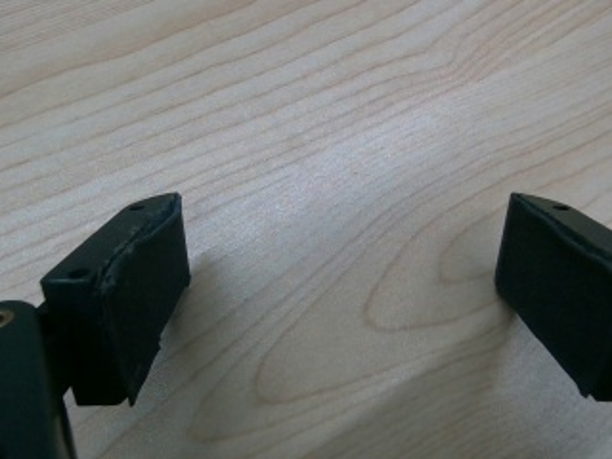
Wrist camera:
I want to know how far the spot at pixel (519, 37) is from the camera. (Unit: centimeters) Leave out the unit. 13.7
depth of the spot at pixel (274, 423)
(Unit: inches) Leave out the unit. 3.5
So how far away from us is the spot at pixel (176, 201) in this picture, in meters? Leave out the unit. 0.088
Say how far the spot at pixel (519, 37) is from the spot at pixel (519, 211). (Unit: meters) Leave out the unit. 0.087
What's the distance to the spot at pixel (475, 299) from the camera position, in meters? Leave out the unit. 0.100
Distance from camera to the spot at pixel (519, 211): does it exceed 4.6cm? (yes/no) Yes.
